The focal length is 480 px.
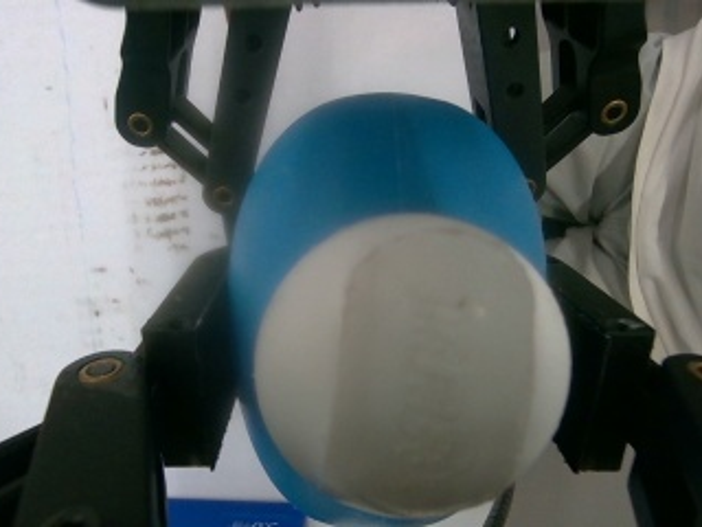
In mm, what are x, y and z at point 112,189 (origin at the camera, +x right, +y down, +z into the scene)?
(-163, -50, 316)

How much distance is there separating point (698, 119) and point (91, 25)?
1.516 feet

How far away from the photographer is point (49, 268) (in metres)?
0.32

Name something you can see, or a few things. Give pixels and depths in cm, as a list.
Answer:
- blue bottle (378, 154): 6.5 cm
- cap (411, 365): 5.8 cm

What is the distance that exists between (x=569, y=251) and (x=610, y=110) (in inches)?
16.93

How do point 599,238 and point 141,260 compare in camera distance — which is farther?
point 599,238

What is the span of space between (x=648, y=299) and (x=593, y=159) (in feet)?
0.44

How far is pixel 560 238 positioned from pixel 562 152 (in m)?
0.44

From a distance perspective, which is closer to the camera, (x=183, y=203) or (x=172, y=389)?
(x=172, y=389)

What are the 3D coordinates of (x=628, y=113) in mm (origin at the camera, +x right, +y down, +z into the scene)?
(57, -31, 100)

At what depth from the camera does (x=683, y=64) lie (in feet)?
1.33

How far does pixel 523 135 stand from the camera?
0.333 feet

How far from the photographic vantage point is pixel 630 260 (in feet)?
1.41

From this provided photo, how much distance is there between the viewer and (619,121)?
0.332ft

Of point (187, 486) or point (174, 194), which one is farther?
point (187, 486)

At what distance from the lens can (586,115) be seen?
0.338 ft

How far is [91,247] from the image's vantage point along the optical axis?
1.057 feet

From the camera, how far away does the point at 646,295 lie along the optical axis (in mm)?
429
